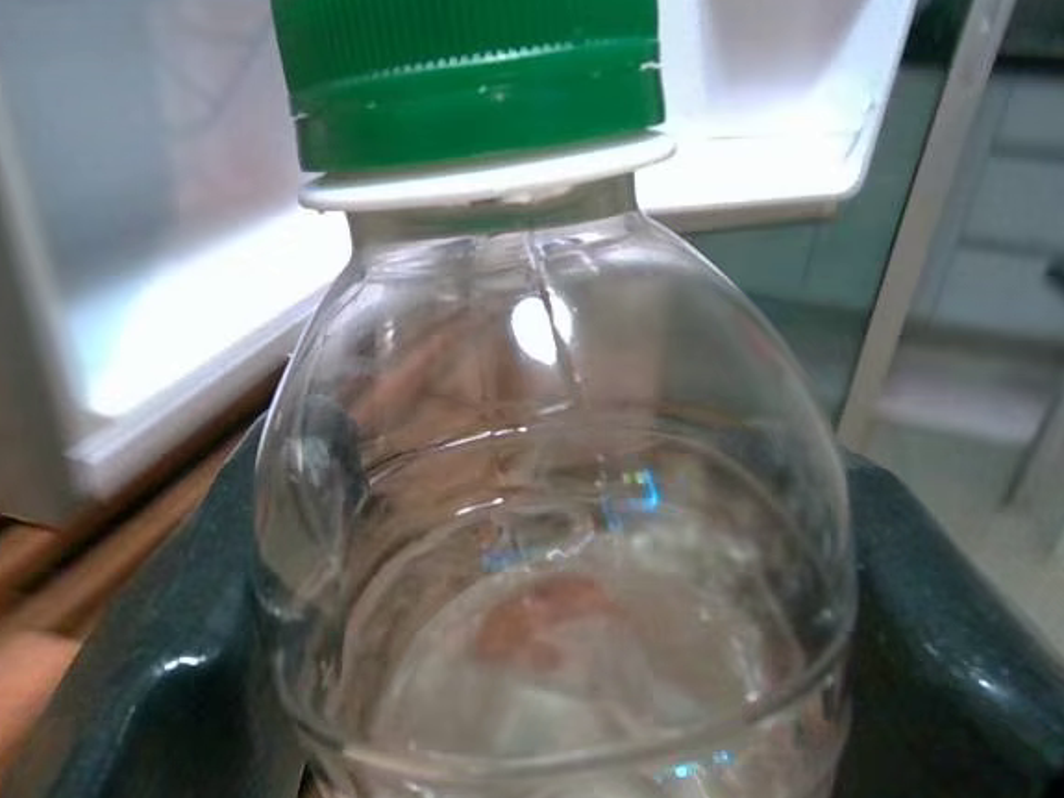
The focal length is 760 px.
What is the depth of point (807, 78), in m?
0.675
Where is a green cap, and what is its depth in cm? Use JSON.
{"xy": [441, 41], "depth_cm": 5.6}
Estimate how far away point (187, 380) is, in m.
0.389
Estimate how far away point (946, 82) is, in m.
1.154
